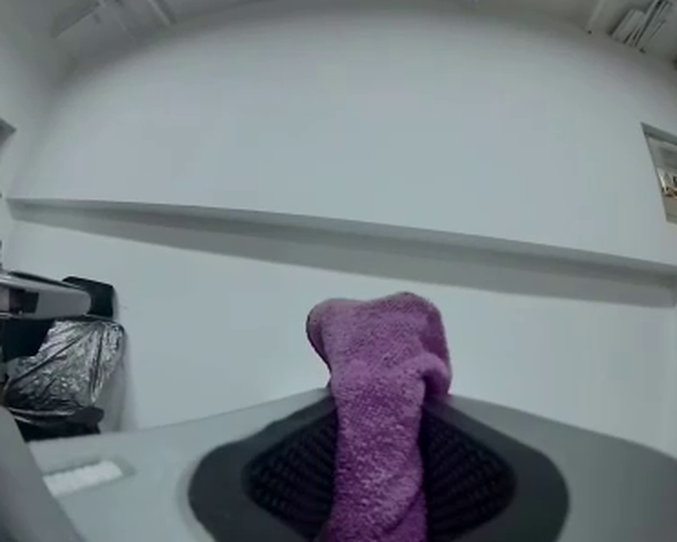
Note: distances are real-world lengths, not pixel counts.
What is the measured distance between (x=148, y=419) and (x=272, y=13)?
2205 millimetres

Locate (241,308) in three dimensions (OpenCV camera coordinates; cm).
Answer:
(-37.8, 14.5, 105.4)

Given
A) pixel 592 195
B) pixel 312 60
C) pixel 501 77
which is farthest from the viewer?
pixel 312 60

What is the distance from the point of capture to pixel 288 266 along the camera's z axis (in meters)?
1.049

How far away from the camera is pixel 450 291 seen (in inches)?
35.67

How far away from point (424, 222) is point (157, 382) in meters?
1.254

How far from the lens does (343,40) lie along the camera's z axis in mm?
1069

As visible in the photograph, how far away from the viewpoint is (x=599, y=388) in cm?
70.2

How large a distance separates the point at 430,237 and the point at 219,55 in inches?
58.88

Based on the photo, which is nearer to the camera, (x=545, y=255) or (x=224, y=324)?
(x=545, y=255)

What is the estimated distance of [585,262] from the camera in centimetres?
78.6

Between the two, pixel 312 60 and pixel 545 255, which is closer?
pixel 545 255

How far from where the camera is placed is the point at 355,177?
0.889m

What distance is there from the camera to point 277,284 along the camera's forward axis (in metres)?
1.043

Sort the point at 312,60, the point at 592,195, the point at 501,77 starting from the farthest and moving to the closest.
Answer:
the point at 312,60
the point at 501,77
the point at 592,195

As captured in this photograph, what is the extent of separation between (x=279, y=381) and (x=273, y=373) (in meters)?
0.033

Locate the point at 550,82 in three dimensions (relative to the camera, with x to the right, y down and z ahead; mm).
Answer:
(893, -822, 819)

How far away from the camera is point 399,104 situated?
923 millimetres

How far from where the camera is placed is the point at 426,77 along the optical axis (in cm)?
93.1

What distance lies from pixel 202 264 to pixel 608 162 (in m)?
1.700

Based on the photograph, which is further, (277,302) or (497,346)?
(277,302)

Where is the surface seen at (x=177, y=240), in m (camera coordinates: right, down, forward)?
(-0.738, -0.130, 1.187)

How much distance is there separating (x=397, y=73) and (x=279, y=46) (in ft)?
2.172
